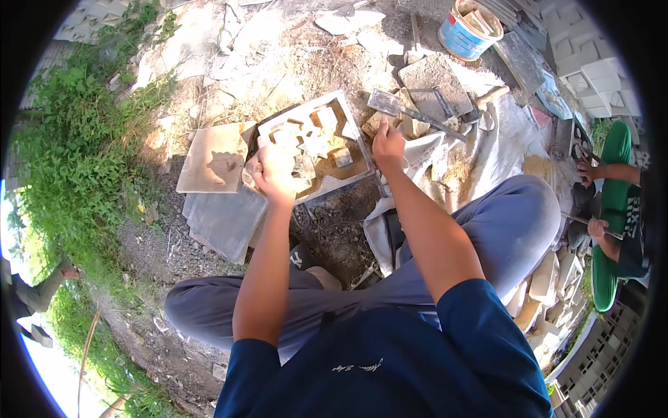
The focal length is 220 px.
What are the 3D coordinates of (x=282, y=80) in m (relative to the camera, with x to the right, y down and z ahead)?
(-0.154, -0.448, 0.592)

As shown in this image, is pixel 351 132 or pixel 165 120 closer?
pixel 351 132

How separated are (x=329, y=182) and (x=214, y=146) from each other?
0.408 m

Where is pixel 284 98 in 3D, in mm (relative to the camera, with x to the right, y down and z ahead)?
(-144, -380, 606)

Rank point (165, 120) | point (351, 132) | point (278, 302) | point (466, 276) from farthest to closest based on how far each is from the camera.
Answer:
point (165, 120) > point (351, 132) > point (278, 302) > point (466, 276)

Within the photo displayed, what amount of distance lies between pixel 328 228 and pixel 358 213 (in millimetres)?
106

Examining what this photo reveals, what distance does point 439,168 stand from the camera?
0.577m

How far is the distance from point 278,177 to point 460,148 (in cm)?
58.7

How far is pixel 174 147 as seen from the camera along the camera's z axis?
2.159 feet

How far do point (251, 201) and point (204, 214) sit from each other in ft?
0.608

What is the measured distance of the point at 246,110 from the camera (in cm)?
62.6

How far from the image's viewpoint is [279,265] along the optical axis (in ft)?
1.134

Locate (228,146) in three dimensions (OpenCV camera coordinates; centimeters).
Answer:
(-31.5, -21.8, 59.1)

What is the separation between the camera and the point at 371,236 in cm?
63.8

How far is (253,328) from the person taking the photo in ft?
0.967

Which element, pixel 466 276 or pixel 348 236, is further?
pixel 348 236

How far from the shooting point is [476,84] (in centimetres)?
50.1

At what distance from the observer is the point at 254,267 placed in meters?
0.335

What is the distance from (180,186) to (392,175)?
0.614 m

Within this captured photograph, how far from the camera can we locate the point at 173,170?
68.6 centimetres

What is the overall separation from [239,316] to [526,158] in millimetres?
996

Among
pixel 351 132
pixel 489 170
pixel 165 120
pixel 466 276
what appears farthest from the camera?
pixel 165 120

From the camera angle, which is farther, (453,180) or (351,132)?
(453,180)
